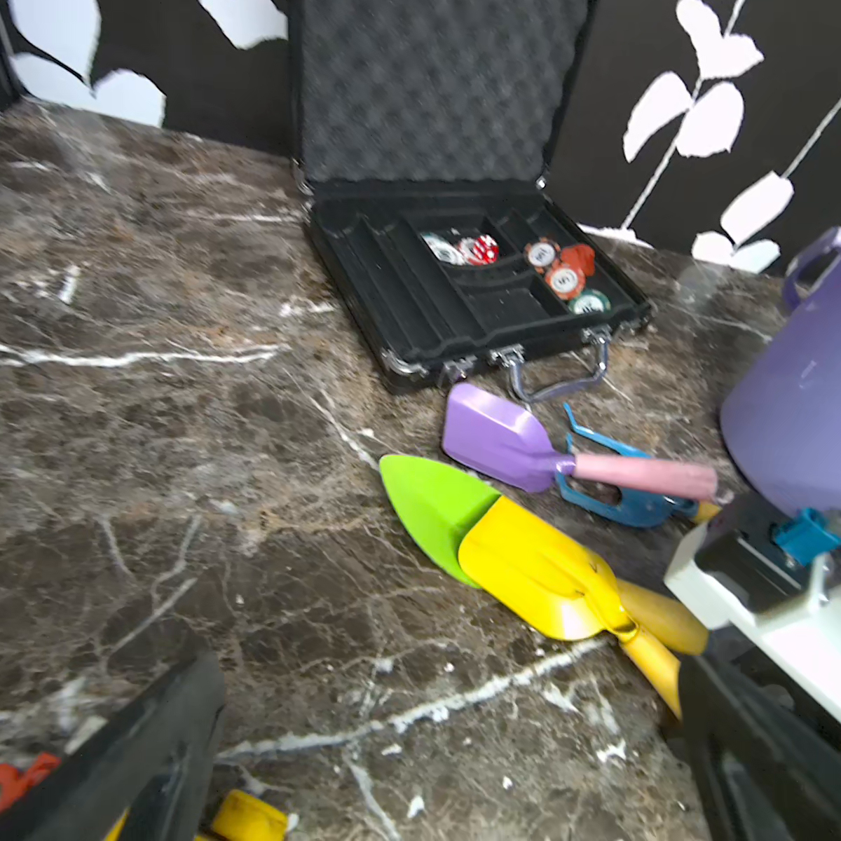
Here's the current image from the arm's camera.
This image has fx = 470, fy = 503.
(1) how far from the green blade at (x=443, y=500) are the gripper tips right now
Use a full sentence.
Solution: The straight-line distance between the gripper tips and the green blade at (x=443, y=500) is 18.7 cm.
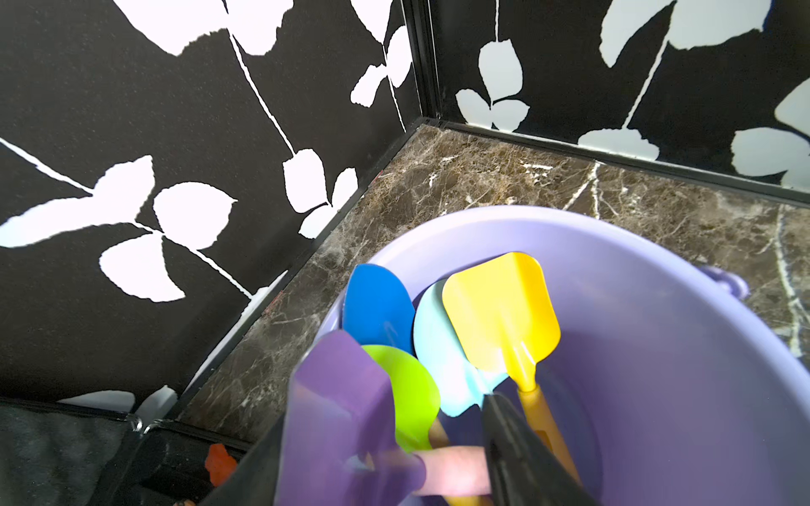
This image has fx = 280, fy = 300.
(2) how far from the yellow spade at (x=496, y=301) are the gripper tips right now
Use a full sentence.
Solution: The straight-line distance between the gripper tips and the yellow spade at (x=496, y=301) is 11.6 cm.
